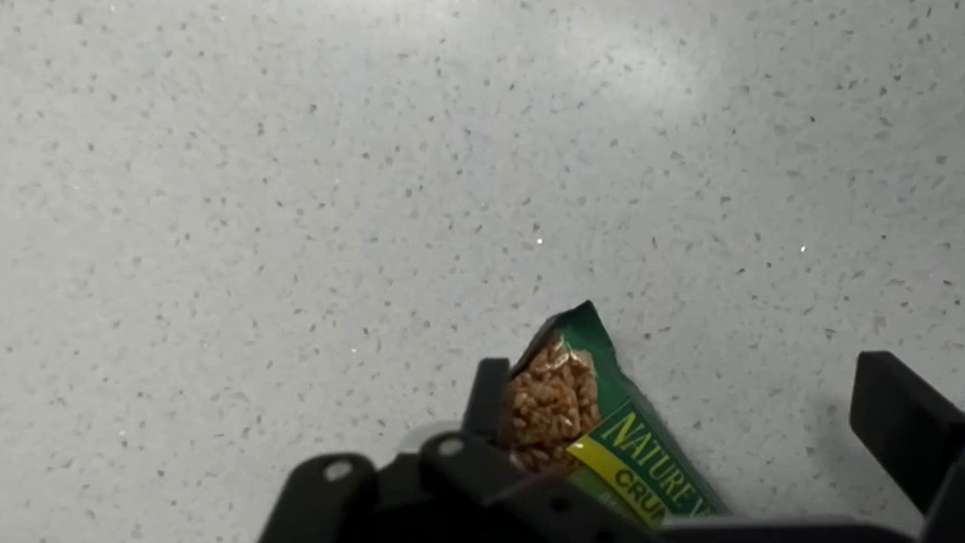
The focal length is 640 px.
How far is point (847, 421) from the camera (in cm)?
20.2
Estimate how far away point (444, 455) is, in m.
0.109
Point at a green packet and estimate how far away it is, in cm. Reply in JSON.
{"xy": [635, 473], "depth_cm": 19.0}
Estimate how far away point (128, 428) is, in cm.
23.5
